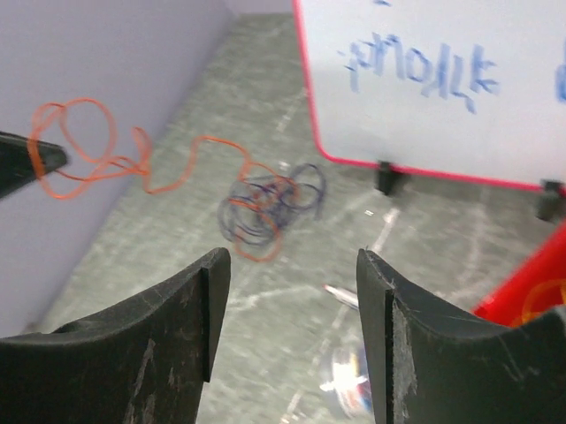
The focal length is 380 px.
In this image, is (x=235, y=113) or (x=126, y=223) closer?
(x=235, y=113)

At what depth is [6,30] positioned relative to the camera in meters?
0.56

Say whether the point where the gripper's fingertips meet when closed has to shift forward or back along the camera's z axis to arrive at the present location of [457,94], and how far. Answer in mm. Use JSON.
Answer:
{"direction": "forward", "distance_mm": 167}

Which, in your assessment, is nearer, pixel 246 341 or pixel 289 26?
pixel 246 341

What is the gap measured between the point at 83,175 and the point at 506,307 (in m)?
0.68

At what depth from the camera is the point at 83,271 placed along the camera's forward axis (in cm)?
69.2

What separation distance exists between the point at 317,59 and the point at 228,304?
304mm

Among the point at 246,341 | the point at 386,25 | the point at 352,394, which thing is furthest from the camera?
the point at 246,341

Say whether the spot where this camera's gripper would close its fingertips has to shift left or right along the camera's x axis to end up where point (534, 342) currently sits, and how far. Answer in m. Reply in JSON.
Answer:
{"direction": "right", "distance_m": 0.021}

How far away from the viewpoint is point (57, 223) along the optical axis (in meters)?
0.69

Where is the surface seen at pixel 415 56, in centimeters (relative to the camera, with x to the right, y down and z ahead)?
(11.6, -13.6, 32.8)

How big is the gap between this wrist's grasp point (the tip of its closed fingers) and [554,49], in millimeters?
254

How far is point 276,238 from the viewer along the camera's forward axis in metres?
0.48

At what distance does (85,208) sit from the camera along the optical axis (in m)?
0.71

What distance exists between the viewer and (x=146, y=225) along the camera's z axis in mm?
644

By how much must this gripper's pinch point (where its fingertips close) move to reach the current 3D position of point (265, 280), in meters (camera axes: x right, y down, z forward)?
(-0.024, 0.064, 0.315)

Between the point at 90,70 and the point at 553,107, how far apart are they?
658 millimetres

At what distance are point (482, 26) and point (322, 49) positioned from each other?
6.25 inches

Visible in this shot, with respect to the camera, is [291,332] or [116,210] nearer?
[291,332]

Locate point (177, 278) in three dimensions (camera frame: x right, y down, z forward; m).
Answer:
(-0.029, 0.019, 0.110)

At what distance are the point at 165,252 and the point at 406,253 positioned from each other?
1.202 ft

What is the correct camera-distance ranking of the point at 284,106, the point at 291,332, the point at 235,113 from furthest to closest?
the point at 235,113
the point at 284,106
the point at 291,332

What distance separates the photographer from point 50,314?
2.275ft

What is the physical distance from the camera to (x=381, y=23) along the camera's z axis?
33.5 cm

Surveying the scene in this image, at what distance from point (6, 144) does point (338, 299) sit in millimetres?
305

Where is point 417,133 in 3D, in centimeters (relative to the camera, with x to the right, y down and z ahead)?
(12.9, -7.5, 35.8)

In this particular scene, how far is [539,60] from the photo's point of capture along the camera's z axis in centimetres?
26.5
